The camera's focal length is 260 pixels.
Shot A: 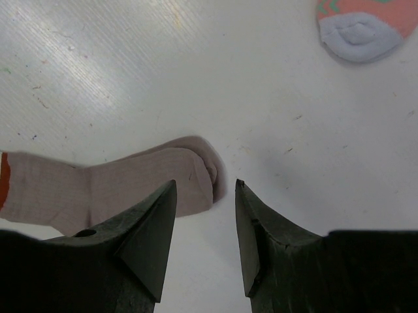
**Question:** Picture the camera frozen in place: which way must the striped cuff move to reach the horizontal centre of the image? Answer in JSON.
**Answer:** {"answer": "right"}

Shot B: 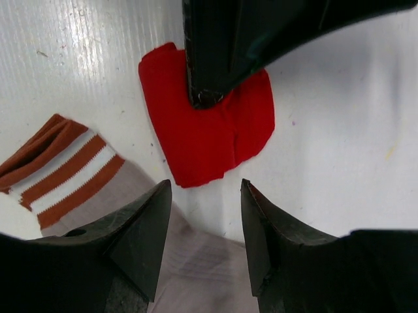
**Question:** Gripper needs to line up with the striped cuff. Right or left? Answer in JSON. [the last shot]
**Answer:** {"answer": "left"}

